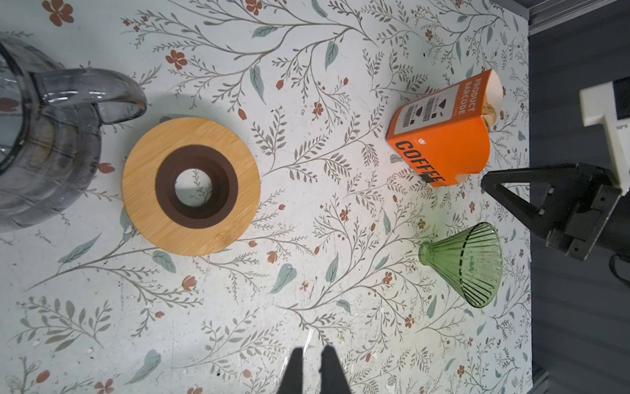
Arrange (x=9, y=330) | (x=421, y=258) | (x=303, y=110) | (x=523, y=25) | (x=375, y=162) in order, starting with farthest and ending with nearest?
(x=523, y=25) > (x=421, y=258) > (x=375, y=162) > (x=303, y=110) > (x=9, y=330)

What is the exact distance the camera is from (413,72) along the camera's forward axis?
386mm

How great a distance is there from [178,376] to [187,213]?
0.132m

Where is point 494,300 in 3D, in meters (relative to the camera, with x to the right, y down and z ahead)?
(0.323, 0.174, 0.509)

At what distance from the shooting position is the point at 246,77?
10.39 inches

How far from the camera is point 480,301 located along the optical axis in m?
0.343

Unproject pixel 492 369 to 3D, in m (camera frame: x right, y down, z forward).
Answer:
(0.322, 0.292, 0.511)

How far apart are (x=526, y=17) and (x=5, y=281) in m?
0.831

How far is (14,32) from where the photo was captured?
182 mm

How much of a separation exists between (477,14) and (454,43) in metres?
0.086

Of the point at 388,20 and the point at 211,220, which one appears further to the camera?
the point at 388,20

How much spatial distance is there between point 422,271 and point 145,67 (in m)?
0.390

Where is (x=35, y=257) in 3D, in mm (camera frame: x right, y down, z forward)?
(-189, 38, 188)

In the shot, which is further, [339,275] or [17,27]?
[339,275]

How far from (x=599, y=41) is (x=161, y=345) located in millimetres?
828

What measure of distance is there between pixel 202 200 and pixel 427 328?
0.357 meters

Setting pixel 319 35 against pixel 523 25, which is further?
pixel 523 25

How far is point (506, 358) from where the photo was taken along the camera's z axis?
0.538 metres

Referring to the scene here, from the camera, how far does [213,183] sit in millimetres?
245

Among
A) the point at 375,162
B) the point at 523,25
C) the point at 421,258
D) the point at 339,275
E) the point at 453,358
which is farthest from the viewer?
the point at 523,25

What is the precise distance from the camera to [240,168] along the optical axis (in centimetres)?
23.5

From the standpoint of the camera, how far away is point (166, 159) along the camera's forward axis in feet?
0.676

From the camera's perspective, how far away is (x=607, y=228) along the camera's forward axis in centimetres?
25.2
